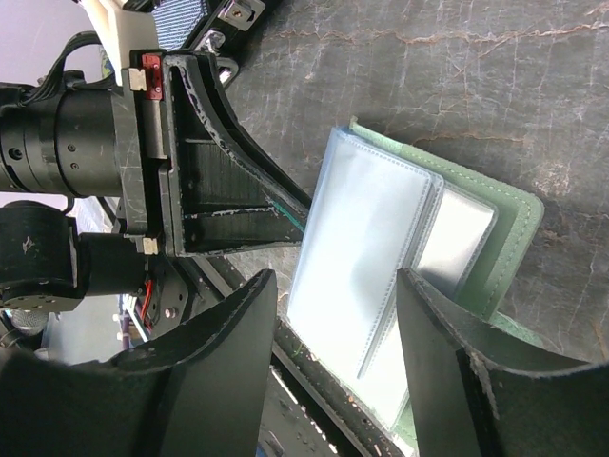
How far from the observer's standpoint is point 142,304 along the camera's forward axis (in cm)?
45.3

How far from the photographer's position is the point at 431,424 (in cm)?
9.1

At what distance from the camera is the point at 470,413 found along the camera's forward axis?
0.207 ft

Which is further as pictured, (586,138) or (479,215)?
(586,138)

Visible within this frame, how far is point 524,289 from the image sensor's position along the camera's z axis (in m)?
0.175

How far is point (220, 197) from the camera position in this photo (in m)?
0.227

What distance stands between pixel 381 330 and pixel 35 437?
0.425 feet

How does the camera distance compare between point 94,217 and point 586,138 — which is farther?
point 94,217

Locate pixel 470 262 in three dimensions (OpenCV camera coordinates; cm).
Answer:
(5.3, 1.1, 12.7)

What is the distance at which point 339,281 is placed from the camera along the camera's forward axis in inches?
6.83

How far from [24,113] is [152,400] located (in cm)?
20.4

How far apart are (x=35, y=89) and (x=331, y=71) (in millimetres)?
164

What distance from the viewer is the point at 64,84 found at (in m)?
0.213

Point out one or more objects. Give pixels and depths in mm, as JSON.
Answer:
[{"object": "card holder", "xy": [366, 238], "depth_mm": 162}]

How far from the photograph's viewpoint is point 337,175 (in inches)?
6.95

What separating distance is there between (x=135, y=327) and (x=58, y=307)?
0.109m

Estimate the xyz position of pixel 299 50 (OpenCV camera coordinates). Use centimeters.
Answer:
(-0.3, -12.7, 29.5)

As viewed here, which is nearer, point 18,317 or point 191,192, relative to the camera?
point 191,192
